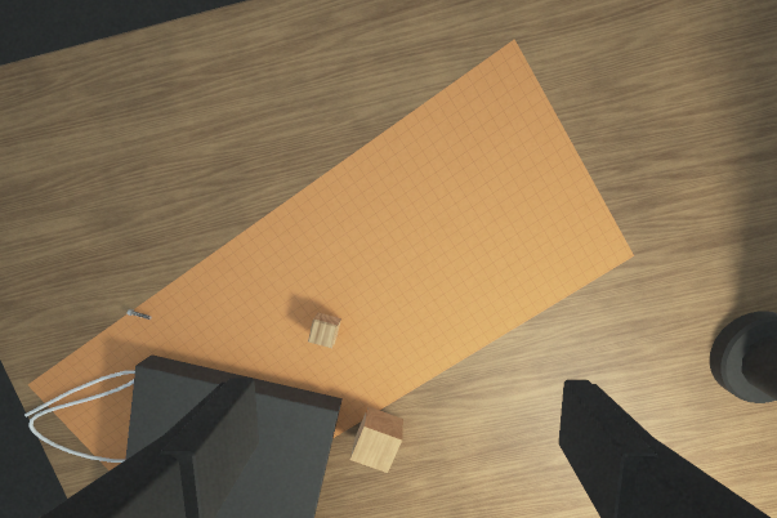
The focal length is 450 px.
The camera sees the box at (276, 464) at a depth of 0.451 m.
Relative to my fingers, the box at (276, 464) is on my left.
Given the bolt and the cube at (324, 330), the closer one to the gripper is the cube.
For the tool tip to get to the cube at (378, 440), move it 0.031 m left, 0.170 m down and 0.261 m forward.
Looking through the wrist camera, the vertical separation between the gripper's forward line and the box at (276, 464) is 0.205 m down.
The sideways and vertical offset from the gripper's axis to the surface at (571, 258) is 0.153 m right and 0.001 m up.
